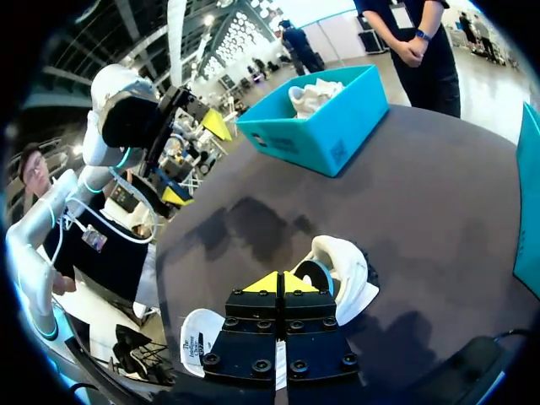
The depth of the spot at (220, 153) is 320 centimeters.
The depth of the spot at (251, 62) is 515 centimeters.
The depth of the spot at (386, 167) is 30 centimeters.
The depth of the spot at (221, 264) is 39 centimeters.
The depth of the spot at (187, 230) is 59 centimeters.
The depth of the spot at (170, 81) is 444 centimeters.
